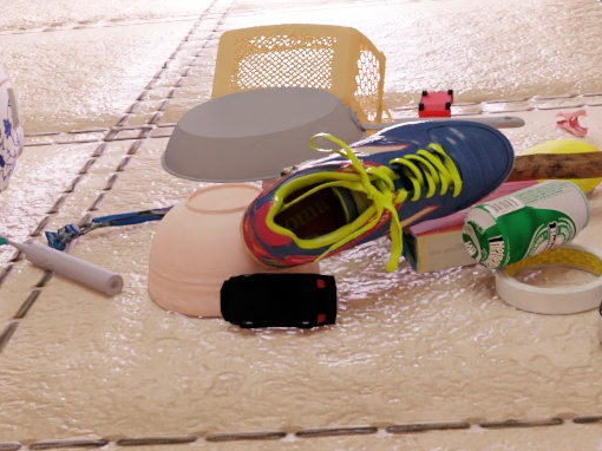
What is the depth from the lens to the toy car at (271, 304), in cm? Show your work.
Edge pixels: (220, 300), (337, 300)
Physical size across the view ~ 9.1 cm
Size in the image = 337 - 220 = 117 px
Focal length ~ 1080 px
Distance = focal length * physical size / size in the image = 1080 * 9.1 / 117 = 84.0 cm
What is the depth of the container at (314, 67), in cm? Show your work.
Edge pixels: (216, 53), (384, 83)
Physical size across the view ~ 19.4 cm
Size in the image = sqrt((384 - 216)**2 + (83 - 53)**2) = 171 px
Distance = focal length * physical size / size in the image = 1080 * 19.4 / 171 = 122.5 cm
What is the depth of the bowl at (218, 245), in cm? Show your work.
Edge pixels: (147, 289), (317, 272)
Physical size across the view ~ 14.5 cm
Size in the image = sqrt((317 - 147)**2 + (289 - 272)**2) = 171 px
Distance = focal length * physical size / size in the image = 1080 * 14.5 / 171 = 91.6 cm
